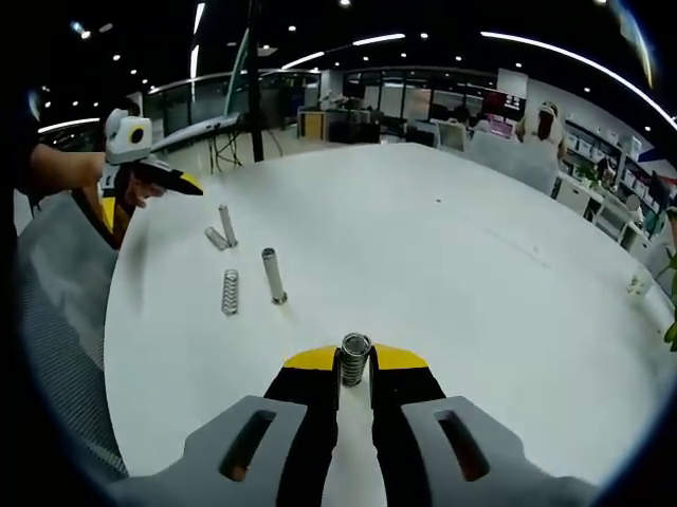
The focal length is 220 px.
Q1. How far into the scene is the spot at pixel (414, 196), counting from the camera?
1. 79 cm
2. 43 cm
A1. 2

Q2. Report the depth value at the spot at pixel (328, 86).
1. 823 cm
2. 484 cm
A2. 2

Q3. Which is nearer to us in this shot, the spot at pixel (491, 119) or the spot at pixel (460, 261)?
1. the spot at pixel (491, 119)
2. the spot at pixel (460, 261)
A3. 2

Q4. camera to the spot at pixel (326, 276) distance pls
1. 48 cm
2. 12 cm
3. 24 cm
4. 96 cm
A4. 3

Q5. From this vantage point, how far off is the spot at pixel (229, 354)?
1. 23 cm
2. 15 cm
A5. 2

